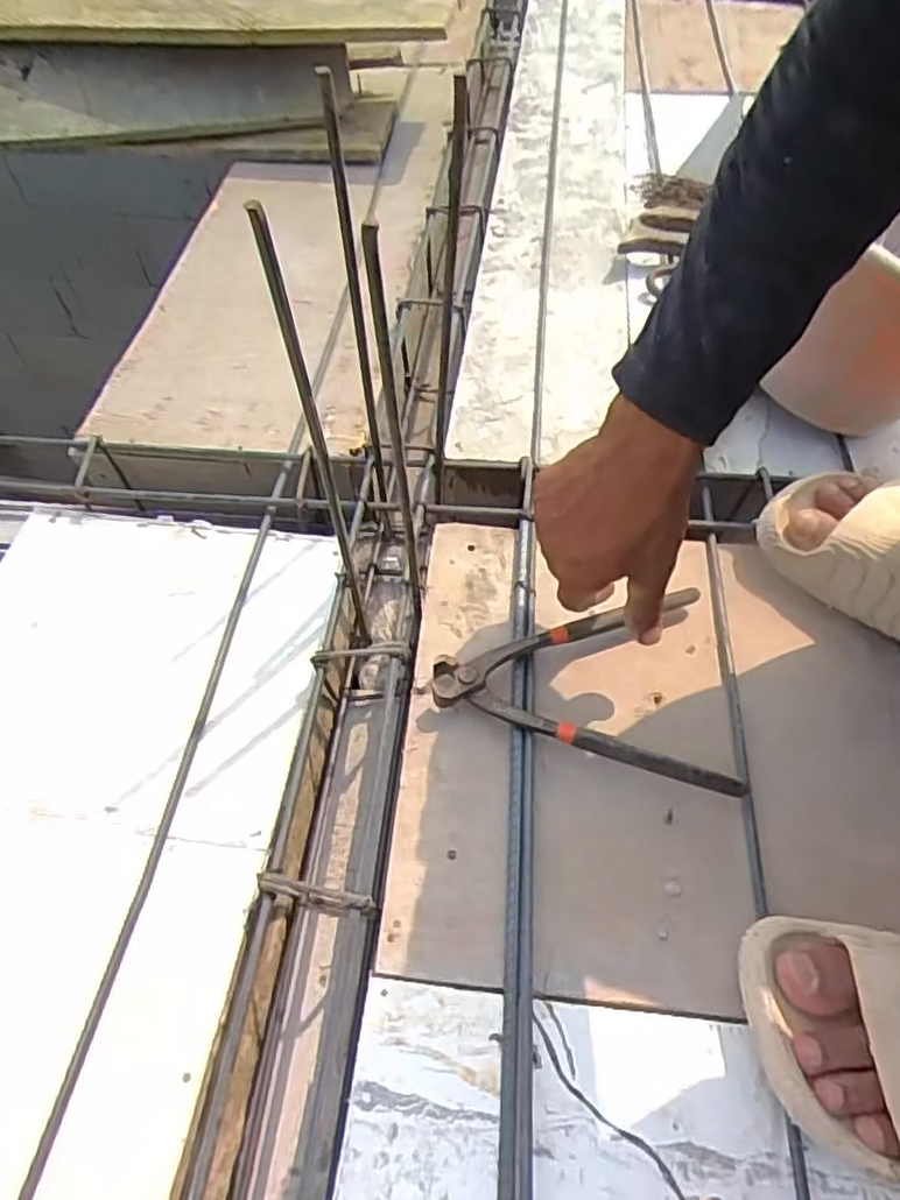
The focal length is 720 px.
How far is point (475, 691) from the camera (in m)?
0.50
